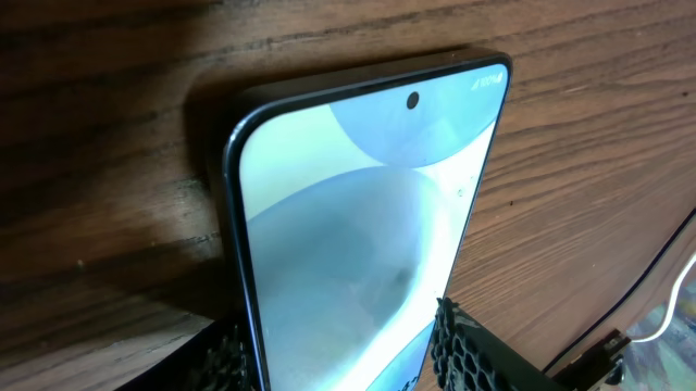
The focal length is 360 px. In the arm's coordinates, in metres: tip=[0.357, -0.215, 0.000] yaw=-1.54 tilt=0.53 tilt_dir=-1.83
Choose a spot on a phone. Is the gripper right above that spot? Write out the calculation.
Phone: pixel (349, 148)
Where the gripper would land: (343, 317)
Offset right in the image ~ 0.002 m
Offset up in the image ~ 0.050 m
Image right, in the arm's axes = (cos(yaw), sin(yaw)) = (cos(-1.54), sin(-1.54)) = (0.031, -1.000)
Image up, in the arm's axes = (-sin(yaw), cos(yaw)) = (1.000, 0.031)
Move = offset right * image right + offset up * image up = 0.002 * (0.031, -1.000) + 0.050 * (1.000, 0.031) = (0.050, 0.000) m
Goal = tip + move = (0.357, -0.215) + (0.050, 0.000) = (0.407, -0.215) m
Length of the move = sqrt(0.050**2 + 0.000**2) = 0.050 m
Lined up (within 0.02 m)? 0.050 >= 0.02, so no
